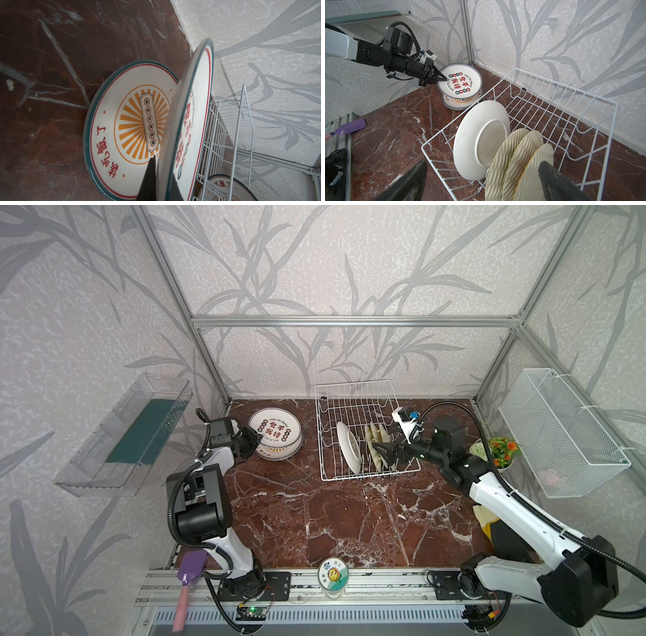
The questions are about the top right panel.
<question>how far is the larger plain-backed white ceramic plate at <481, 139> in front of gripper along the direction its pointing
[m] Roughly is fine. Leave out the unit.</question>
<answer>0.14</answer>
